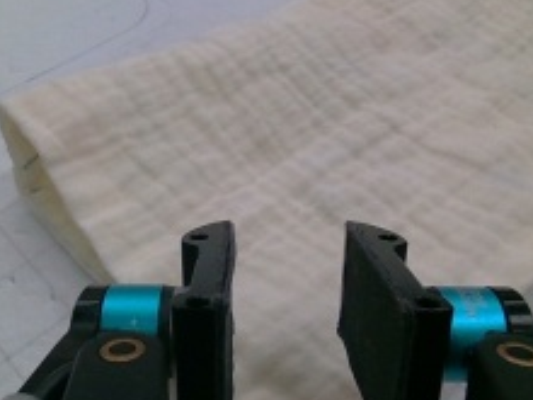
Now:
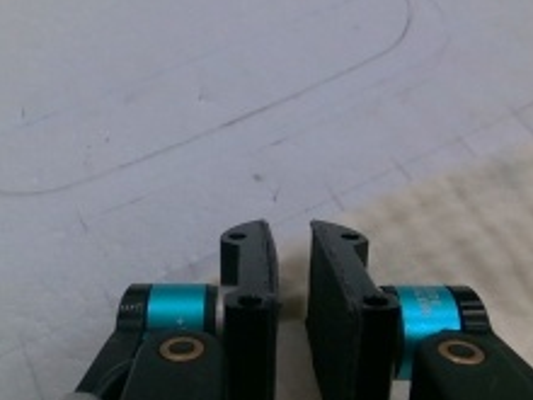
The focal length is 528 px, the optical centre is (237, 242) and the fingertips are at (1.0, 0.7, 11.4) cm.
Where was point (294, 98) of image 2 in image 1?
[72, 60]
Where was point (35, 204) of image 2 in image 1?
out of view
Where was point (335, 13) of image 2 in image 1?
[97, 13]
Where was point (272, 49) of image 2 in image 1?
[56, 38]
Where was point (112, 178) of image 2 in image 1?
out of view
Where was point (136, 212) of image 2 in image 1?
out of view
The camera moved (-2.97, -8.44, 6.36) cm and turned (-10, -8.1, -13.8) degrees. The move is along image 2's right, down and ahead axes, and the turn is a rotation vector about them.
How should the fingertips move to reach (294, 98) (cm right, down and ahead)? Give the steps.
Same point in image 1: (72, 60)
Lens distortion: small
Corrected for the turn = (72, 60) rotated by (10, 8.1, 13.8) degrees = (202, -71)
Disparity in y = -71 - 98 = -169 px
Pixels from centre = -71 - 242 = -313 px
Depth = (focal length * move down - pixels from centre * move ahead) / disparity = (528 * (-8.44) - (-313) * 6.36) / (-169) = (-4456.32 - (-1990.68)) / (-169) = -2465.64 / (-169) = 14.6 cm
Right of the camera = (x - centre x) * depth / focal length = (294 - 237) * 14.6 / 528 = 1.6 cm
Down from the camera = (y - centre y) * depth / focal length = (98 - 242) * 14.6 / 528 = -4.0 cm
Offset = (right, down, depth) - fingertips = (1.6, -4.0, 14.6) - (1.0, 0.7, 11.4) = (0.6, -4.7, 3.2) cm
Between the fingers? no
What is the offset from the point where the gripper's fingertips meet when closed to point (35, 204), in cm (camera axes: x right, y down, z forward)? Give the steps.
Same point in image 1: out of view, so can't triangulate
Estimated depth: about 12.6 cm
Right of the camera = (x - centre x) * depth / focal length = (35 - 237) * 12.6 / 528 = -4.8 cm
Down from the camera = (y - centre y) * depth / focal length = (204 - 242) * 12.6 / 528 = -0.9 cm
Offset = (right, down, depth) - fingertips = (-4.8, -0.9, 12.6) - (1.0, 0.7, 11.4) = (-5.8, -1.6, 1.2) cm
Between the fingers? no
